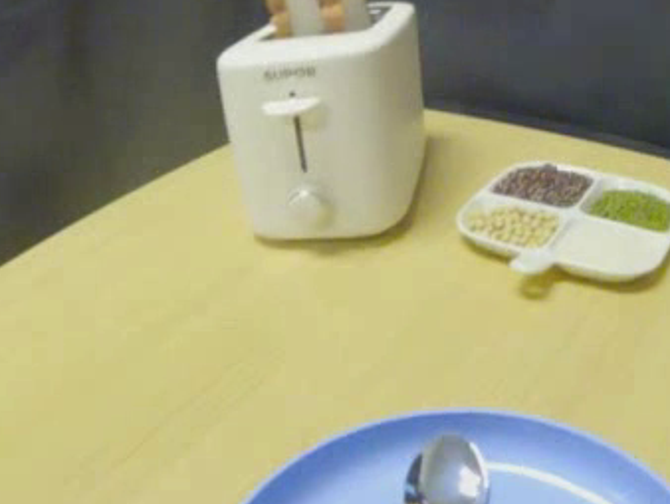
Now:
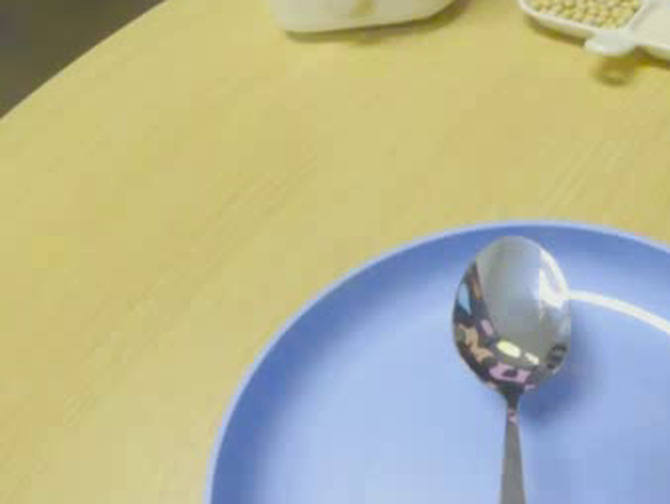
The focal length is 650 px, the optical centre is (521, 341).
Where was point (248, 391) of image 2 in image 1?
out of view
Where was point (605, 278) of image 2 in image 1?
[522, 453]
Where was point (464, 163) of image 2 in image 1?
[408, 362]
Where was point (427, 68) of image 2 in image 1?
[377, 278]
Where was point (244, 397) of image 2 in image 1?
out of view
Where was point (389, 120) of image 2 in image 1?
[345, 322]
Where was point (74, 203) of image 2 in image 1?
[65, 363]
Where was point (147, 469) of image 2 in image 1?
out of view
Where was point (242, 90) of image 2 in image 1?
[219, 283]
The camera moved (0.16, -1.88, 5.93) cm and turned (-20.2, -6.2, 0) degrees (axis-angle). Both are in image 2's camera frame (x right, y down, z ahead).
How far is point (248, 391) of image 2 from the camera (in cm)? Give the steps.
In image 1: out of view, so can't triangulate
Estimated depth ≈ 20.7 cm
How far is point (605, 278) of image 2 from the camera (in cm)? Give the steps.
In image 1: (522, 453)
Lens distortion: too large to triangulate
Estimated depth ≈ 24.3 cm
